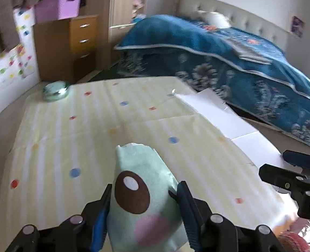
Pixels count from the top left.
Query: What's the z-distance of the mint-green pouch near (143, 213) from the camera? Tell me briefly.
Result: Looks like 85 mm.
Query: What's the length of the vector from the point at (206, 24) to the mint-green pouch near (143, 213)? Tell me briefly.
Result: approx 2140 mm
Query: Is it the case that the point at (145, 227) lies farther from the camera than the point at (13, 208)? Write 1 for yes and 0 for no.
Result: 0
Query: Please report the distance between the lens and the point at (273, 214). Answer in a sentence.
Result: It's about 176 mm away.
Query: Report the depth value at the point at (283, 171). Tell me briefly.
Result: Roughly 109 mm.
